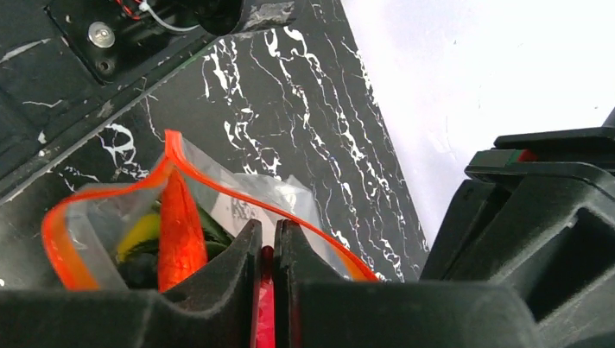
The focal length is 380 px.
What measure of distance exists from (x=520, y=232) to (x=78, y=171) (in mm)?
305

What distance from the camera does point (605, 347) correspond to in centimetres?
11.7

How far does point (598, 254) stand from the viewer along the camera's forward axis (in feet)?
0.33

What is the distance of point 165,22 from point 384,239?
50.2 cm

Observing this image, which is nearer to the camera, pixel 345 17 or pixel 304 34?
pixel 304 34

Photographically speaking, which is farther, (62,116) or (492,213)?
(62,116)

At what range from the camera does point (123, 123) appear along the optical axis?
0.32 m

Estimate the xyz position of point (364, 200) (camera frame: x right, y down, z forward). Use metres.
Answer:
(0.092, 0.043, 0.613)

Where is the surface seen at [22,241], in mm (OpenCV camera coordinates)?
(-211, 50, 264)

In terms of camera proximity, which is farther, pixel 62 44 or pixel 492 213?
pixel 62 44

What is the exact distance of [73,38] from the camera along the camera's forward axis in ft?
0.92

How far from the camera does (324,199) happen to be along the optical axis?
1.753ft

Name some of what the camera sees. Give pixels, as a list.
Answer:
- zipper [53,227]

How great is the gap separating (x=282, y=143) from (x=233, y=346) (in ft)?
1.29

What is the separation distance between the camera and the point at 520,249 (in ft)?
0.33

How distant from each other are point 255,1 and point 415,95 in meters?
0.43

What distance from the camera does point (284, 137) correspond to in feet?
1.53

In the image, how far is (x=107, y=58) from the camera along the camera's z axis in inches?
11.85
